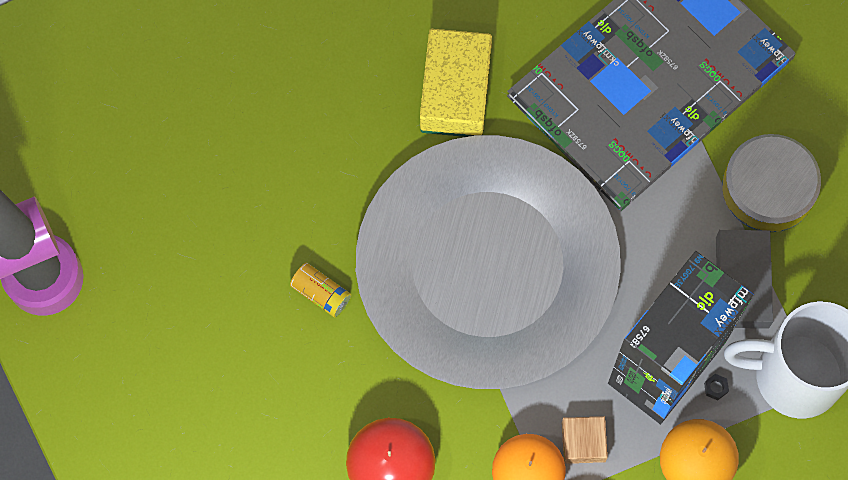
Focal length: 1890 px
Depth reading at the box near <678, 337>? 1.52m
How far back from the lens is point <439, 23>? 1.78m
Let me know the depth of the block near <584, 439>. 1.63m
